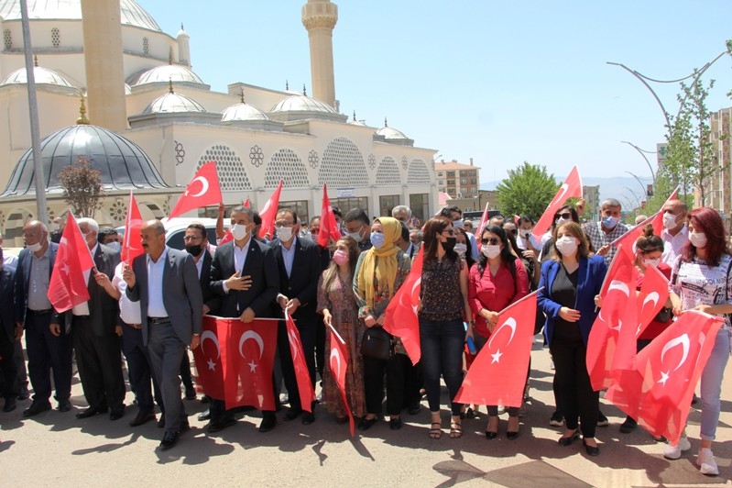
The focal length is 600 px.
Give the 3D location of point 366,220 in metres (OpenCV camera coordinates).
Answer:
(0.01, -0.23, 6.01)

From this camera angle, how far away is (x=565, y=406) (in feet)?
15.5

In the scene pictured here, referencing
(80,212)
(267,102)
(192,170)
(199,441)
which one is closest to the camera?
(199,441)

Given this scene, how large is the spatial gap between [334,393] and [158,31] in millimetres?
44272

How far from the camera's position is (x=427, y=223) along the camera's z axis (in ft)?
16.5

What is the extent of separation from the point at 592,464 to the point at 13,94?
33.1 metres

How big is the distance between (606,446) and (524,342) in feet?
3.30

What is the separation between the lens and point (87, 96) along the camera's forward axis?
28.6 metres

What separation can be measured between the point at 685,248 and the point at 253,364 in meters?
3.75

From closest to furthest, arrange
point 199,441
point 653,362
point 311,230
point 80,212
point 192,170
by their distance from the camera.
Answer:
point 653,362 < point 199,441 < point 311,230 < point 80,212 < point 192,170

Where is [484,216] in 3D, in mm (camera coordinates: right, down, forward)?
(1803, -413, 9147)

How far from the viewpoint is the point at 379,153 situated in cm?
4713

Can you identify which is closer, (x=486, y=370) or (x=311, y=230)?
(x=486, y=370)

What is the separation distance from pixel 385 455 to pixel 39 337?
3995mm

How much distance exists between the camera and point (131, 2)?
146 ft

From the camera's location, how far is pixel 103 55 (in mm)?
26984

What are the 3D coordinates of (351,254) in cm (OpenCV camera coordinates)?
(-14, 10, 555)

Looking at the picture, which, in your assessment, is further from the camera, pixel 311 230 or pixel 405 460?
pixel 311 230

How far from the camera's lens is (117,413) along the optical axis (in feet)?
19.4

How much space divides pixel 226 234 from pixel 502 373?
4145 millimetres

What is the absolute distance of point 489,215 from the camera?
1431 inches

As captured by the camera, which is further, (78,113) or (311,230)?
(78,113)

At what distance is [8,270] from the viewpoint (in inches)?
257
